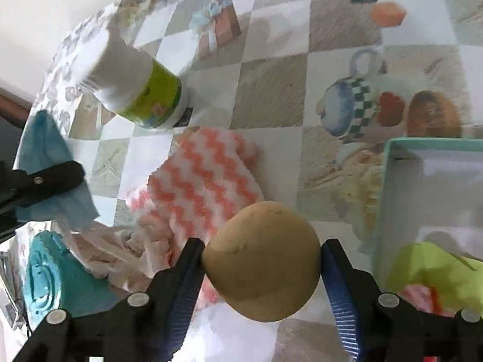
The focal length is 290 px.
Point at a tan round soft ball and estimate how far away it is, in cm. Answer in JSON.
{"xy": [264, 262], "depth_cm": 10.6}
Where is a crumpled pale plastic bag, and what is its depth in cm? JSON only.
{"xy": [109, 251], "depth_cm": 18.0}
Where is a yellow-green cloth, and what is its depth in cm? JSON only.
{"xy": [475, 283], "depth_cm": 12.3}
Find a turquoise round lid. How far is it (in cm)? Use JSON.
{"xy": [51, 282], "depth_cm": 15.5}
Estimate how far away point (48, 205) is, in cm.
13.8
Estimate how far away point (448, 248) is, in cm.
14.1
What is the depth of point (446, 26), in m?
0.175
